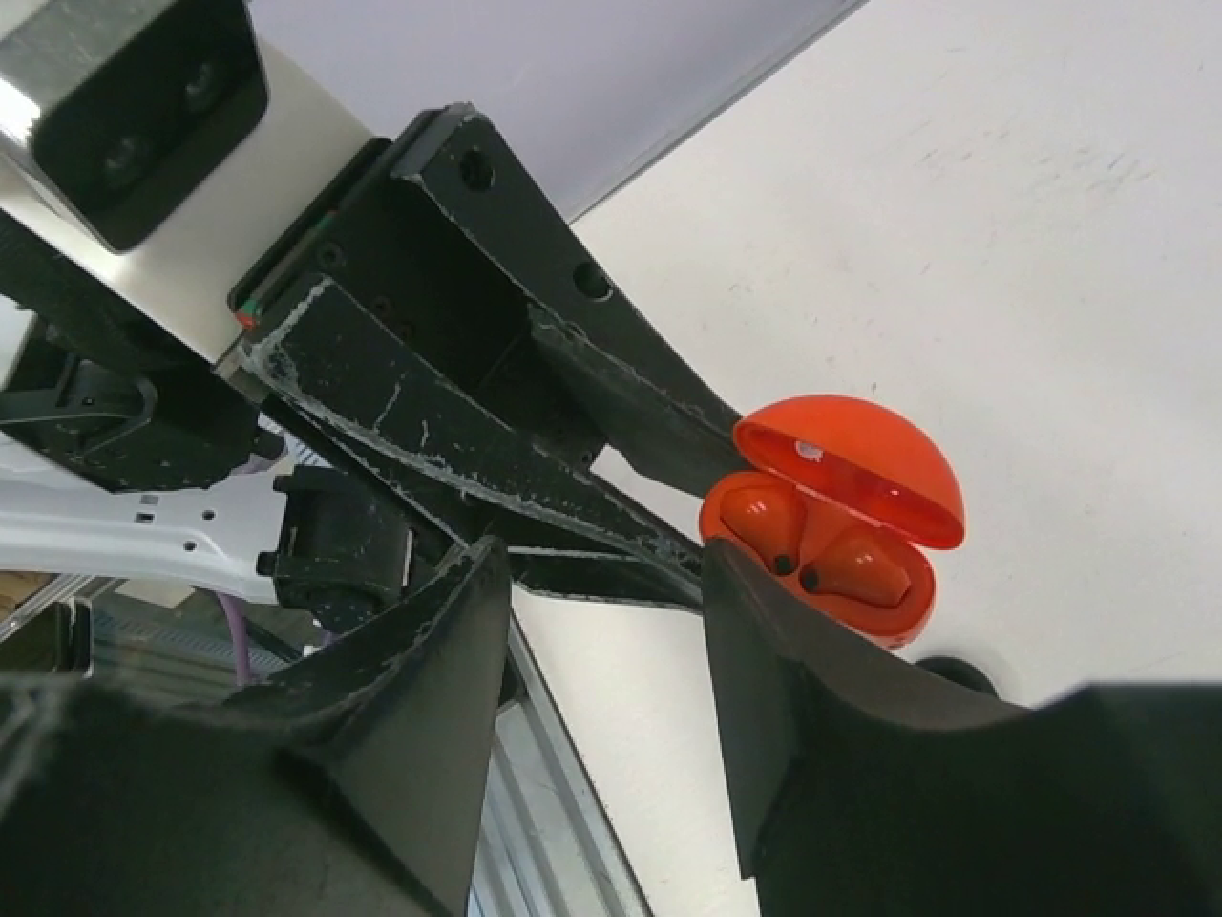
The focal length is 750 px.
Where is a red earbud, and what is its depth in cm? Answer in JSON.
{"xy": [766, 516], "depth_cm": 15.0}
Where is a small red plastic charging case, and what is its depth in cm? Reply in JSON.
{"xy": [854, 459], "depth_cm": 13.6}
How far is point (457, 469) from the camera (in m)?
0.148
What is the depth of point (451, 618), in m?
0.100
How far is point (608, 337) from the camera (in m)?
0.160
